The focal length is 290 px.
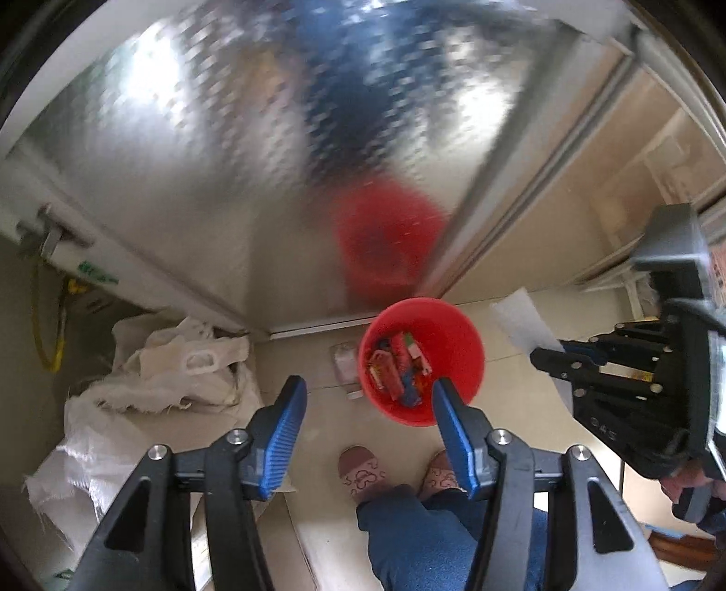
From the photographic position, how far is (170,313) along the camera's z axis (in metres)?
0.35

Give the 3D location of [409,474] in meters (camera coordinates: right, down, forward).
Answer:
(0.105, 0.408, 0.549)

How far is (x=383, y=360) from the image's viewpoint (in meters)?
0.56

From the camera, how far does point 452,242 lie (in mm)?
289

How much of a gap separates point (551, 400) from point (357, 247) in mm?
675

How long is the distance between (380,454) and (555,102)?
0.66m

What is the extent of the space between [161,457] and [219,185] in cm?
16.7

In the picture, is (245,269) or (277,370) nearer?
(245,269)

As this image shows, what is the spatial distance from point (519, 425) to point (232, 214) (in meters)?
0.74

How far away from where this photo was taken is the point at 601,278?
564 mm

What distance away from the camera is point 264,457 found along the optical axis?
0.07 meters

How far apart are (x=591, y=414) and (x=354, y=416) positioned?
0.56 meters

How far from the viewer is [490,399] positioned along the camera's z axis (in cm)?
60.0

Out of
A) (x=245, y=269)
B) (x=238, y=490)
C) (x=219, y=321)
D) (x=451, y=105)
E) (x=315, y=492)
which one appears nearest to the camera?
(x=238, y=490)

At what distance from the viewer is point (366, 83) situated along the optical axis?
11.4 cm

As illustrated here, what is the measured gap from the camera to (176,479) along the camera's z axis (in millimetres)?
58

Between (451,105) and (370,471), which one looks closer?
(451,105)

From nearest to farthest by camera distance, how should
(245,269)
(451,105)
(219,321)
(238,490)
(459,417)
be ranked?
(238,490) < (459,417) < (451,105) < (245,269) < (219,321)

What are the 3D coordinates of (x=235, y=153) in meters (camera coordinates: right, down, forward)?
(-0.077, -0.086, 0.144)

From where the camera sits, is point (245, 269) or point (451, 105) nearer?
point (451, 105)

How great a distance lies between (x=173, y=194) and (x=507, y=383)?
728 mm

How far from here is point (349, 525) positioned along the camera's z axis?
1.655ft

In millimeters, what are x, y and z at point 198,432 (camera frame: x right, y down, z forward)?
(-273, 222, 370)
